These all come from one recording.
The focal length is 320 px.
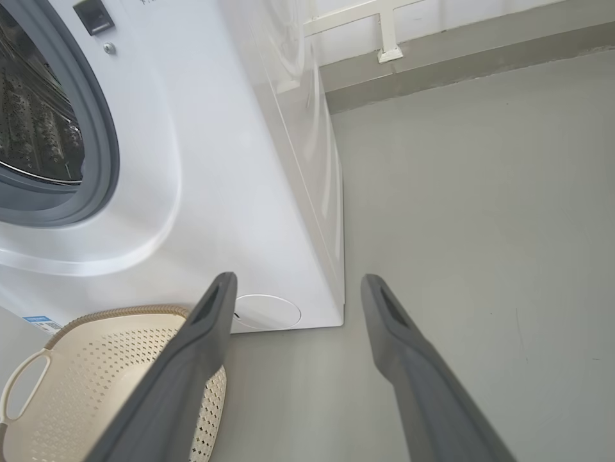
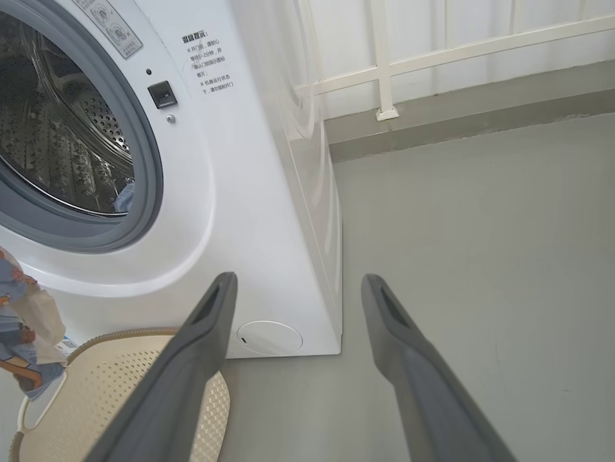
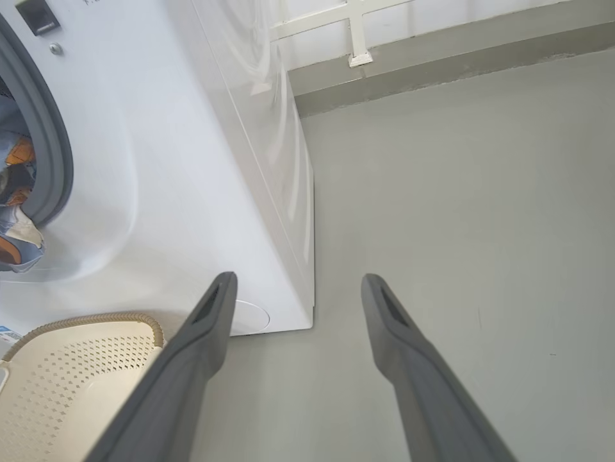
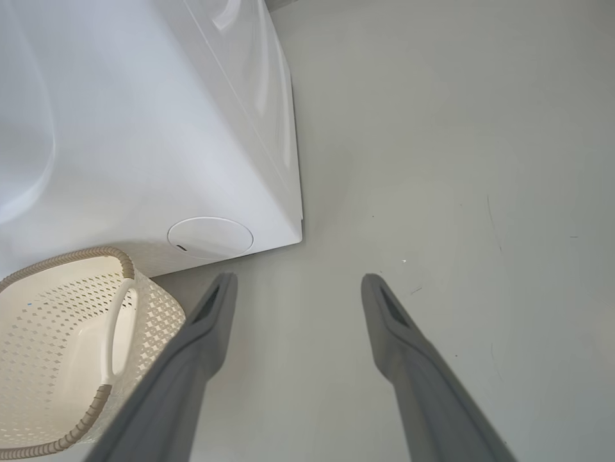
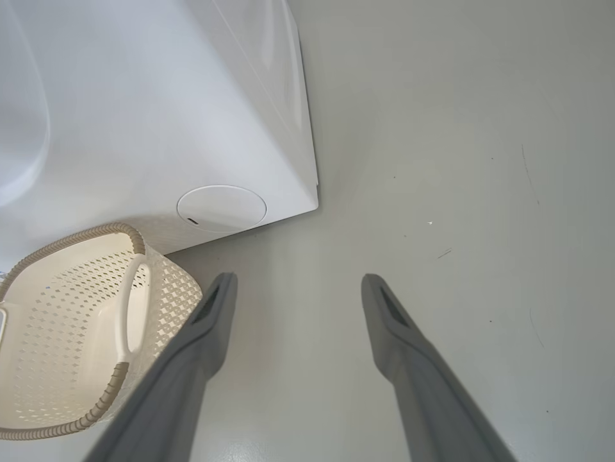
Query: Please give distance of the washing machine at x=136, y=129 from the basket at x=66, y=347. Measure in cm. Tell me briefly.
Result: Close to 40.7 centimetres.
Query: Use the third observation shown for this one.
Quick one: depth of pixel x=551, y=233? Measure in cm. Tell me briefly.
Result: Looks like 50.8 centimetres.
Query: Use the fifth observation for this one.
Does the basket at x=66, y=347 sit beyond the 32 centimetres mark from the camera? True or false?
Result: true
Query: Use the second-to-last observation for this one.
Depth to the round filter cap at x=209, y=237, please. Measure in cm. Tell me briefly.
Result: 40.5 centimetres, roughly.
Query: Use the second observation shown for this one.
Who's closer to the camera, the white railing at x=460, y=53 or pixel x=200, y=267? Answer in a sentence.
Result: Pixel x=200, y=267 is the nearer one.
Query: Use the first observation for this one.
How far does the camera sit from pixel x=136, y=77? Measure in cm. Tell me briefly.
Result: 23.7 centimetres, roughly.
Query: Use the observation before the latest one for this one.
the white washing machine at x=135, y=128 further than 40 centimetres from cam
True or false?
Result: false
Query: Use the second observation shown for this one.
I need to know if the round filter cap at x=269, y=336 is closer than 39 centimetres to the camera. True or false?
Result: false
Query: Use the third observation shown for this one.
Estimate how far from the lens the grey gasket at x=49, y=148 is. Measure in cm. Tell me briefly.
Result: Looks like 26.7 centimetres.
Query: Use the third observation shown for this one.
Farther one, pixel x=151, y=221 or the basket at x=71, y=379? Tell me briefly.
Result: The basket at x=71, y=379, I'd say.
